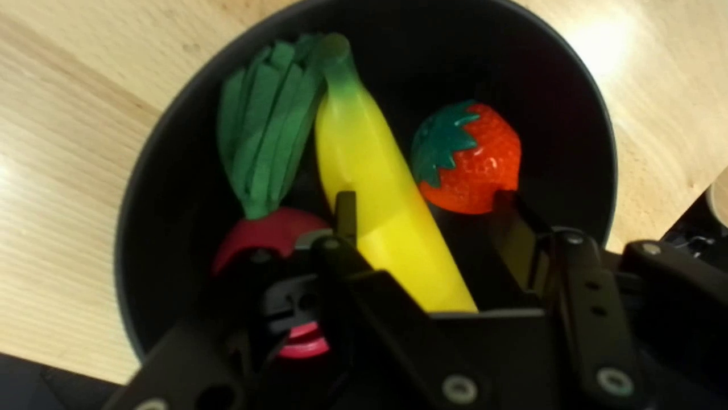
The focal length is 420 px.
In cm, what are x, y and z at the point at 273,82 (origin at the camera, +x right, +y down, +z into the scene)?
(-2.9, -4.0, 13.4)

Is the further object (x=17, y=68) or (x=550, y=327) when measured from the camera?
(x=17, y=68)

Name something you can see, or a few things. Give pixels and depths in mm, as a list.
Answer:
- banana [369, 165]: 150 mm

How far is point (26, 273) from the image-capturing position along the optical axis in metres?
0.165

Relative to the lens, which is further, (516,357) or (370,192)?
(370,192)

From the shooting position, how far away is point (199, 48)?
0.153 m

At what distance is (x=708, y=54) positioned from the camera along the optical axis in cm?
23.1

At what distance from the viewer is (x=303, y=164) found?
0.171m

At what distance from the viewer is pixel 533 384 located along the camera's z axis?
0.076 metres

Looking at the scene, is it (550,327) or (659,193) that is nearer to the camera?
(550,327)

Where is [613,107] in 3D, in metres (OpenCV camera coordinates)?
(0.134, -0.053, 0.225)

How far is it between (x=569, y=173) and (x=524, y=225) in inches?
1.91

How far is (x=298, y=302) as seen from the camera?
0.113 metres

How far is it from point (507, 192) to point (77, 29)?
158 millimetres

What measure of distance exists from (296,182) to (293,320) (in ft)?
0.241

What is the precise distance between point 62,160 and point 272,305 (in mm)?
107

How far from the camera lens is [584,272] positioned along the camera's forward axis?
9.8 centimetres

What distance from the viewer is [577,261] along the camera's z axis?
0.342 feet
